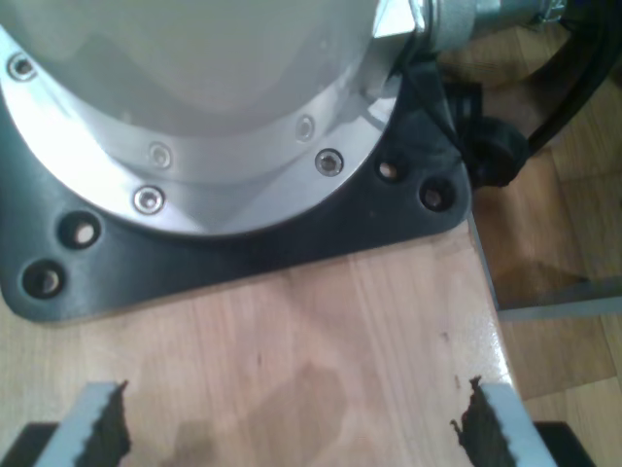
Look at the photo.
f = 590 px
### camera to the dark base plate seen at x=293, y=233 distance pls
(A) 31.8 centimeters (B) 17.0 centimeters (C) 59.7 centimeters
(B) 17.0 centimeters

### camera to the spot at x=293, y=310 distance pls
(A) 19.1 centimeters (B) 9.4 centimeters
(A) 19.1 centimeters

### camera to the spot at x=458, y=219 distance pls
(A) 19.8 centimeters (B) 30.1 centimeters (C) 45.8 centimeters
(A) 19.8 centimeters

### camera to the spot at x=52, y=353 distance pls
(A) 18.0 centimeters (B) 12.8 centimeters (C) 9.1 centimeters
(A) 18.0 centimeters

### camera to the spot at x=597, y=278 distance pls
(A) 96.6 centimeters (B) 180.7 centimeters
(A) 96.6 centimeters

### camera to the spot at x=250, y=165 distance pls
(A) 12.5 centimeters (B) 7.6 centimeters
(A) 12.5 centimeters

